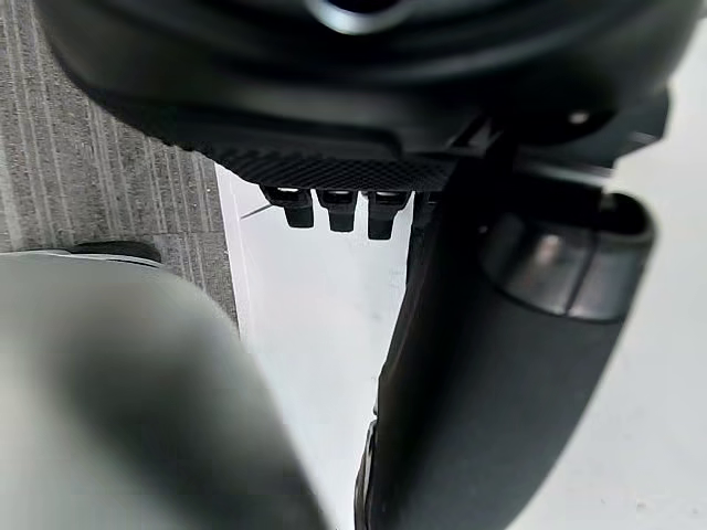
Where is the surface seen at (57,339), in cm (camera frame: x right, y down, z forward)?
(-14.8, 2.6, 15.6)

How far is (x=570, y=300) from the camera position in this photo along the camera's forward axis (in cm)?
3.7

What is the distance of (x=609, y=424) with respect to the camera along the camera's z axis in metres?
0.130

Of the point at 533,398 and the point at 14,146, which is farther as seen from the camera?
the point at 14,146

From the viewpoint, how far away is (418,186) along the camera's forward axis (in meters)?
0.080

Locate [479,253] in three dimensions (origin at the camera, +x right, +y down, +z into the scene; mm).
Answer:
(13, -4, 39)

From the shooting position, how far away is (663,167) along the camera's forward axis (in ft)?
0.348

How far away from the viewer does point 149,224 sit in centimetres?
52.9

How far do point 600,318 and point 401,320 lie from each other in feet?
0.087

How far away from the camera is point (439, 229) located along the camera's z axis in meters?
0.044

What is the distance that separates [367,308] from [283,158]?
19.7cm

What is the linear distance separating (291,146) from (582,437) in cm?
15.9

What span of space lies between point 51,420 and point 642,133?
176 millimetres

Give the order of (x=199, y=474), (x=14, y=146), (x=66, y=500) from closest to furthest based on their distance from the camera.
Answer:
(x=66, y=500), (x=199, y=474), (x=14, y=146)

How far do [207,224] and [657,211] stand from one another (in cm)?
60.9

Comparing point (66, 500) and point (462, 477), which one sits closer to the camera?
point (462, 477)

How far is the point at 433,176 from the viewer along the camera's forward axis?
0.071 m

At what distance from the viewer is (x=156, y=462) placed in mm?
112

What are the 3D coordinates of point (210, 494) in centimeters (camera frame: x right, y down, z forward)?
(-5.6, 7.4, 11.7)

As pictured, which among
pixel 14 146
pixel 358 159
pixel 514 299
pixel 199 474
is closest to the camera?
pixel 514 299

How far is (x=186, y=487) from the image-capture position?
0.362 ft

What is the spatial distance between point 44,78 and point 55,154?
10.2 cm
